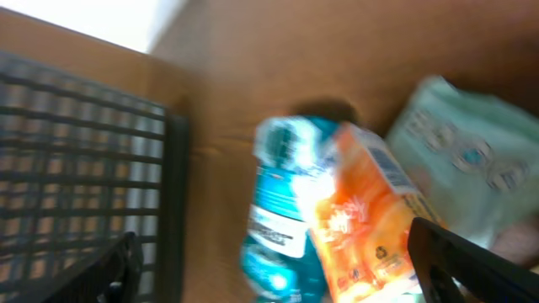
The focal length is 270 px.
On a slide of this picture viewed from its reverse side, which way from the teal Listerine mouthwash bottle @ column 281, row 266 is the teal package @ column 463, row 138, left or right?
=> left
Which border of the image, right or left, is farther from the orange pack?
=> left
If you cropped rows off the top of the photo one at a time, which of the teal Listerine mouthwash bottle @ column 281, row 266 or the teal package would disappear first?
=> the teal package
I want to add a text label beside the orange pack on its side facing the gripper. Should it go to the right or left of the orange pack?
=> left
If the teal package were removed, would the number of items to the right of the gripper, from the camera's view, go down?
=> yes
